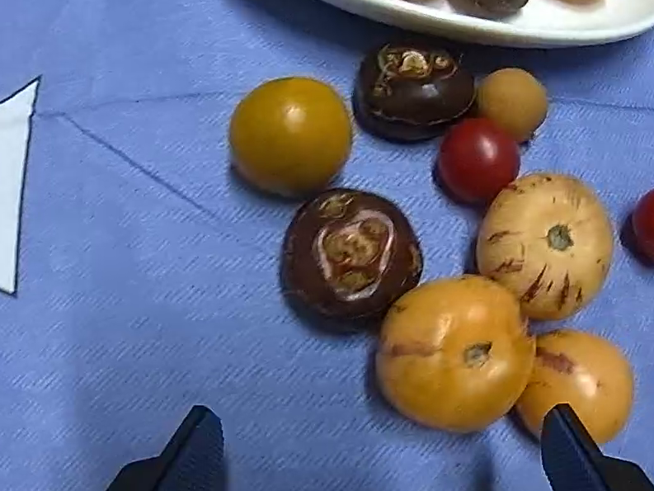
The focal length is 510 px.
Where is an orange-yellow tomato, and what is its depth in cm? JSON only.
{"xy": [454, 354], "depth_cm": 12.7}
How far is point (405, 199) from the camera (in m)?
0.17
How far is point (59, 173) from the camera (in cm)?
15.4
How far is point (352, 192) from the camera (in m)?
0.15
